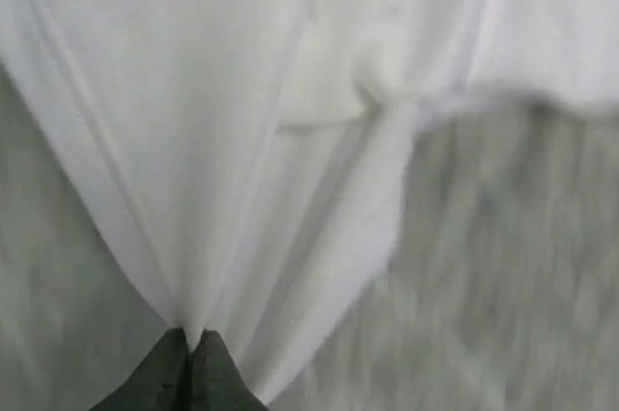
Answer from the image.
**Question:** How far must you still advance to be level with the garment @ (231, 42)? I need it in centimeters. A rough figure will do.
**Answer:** roughly 6 cm

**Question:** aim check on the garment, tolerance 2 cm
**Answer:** no

